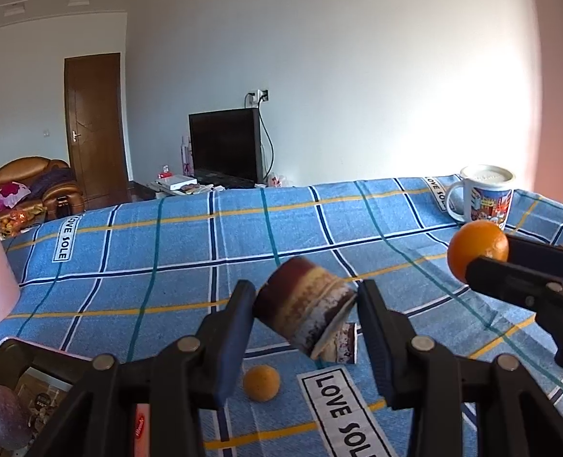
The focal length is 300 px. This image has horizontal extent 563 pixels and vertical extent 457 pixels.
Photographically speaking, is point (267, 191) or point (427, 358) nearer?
point (427, 358)

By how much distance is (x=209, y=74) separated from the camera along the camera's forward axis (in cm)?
199.6

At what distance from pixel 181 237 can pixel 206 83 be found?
6.756ft

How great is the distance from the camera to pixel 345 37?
1.163 m

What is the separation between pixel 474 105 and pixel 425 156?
309 mm

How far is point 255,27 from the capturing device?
1.533 meters

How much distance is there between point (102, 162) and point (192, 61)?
2441 mm

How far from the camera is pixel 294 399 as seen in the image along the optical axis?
179mm

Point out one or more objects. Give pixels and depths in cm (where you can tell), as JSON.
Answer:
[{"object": "blue checked cloth", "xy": [160, 269], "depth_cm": 34.3}, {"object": "small orange fruit", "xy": [261, 382], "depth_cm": 17.7}, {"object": "tray", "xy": [0, 370]}]

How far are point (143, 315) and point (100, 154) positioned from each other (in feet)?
14.093

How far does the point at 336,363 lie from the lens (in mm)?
208

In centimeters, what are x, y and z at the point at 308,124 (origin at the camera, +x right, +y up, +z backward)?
(13.7, 55.1, -149.3)

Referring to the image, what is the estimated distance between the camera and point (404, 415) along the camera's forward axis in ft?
0.505

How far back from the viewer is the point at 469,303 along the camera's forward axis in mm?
243

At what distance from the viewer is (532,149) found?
0.766m

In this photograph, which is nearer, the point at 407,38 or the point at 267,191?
the point at 267,191

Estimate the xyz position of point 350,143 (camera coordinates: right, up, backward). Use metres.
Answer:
(0.328, 0.408, -1.352)

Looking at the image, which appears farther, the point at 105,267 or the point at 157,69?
the point at 157,69
